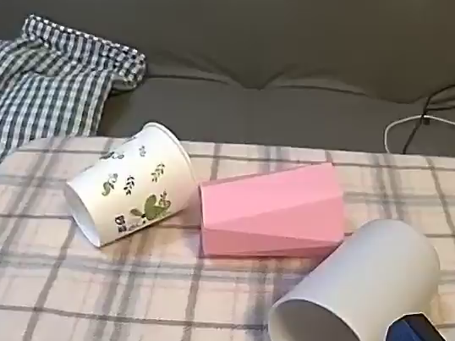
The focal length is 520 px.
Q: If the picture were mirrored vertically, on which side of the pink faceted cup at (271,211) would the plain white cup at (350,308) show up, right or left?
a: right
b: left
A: a: right
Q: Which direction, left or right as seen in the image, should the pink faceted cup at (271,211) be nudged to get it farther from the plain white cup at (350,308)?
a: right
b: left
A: b: left
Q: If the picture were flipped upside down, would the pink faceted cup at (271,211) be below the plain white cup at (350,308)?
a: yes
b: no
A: a: yes
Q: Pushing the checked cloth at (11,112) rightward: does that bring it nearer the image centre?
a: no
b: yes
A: b: yes
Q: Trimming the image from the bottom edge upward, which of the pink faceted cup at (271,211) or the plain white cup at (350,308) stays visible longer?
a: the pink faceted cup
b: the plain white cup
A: a: the pink faceted cup
